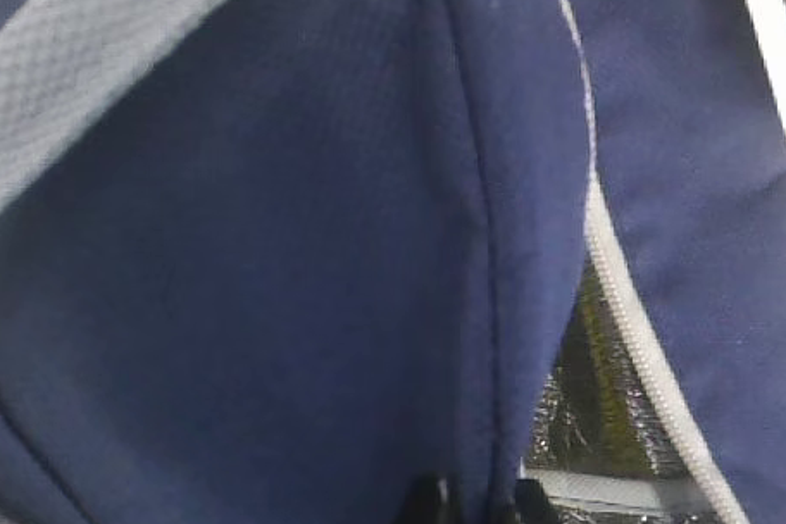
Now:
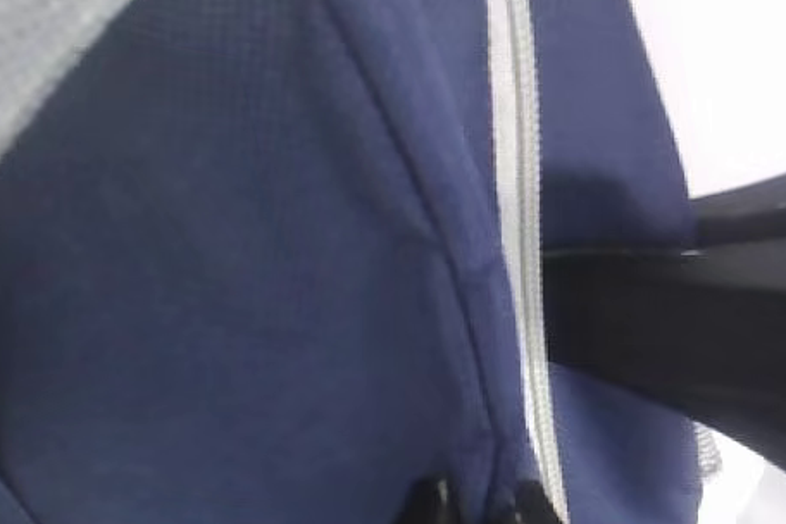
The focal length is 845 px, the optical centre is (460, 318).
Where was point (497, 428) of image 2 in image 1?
moved
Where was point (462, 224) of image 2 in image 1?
moved
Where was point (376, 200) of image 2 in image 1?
moved
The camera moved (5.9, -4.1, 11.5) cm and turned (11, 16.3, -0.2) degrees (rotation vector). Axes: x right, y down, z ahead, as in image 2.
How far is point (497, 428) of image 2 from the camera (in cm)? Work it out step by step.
Same point in image 1: it moved, so can't triangulate
Depth by eye ≈ 11.3 cm
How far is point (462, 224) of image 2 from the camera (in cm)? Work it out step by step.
Same point in image 1: it moved, so can't triangulate
Depth by eye ≈ 11.0 cm
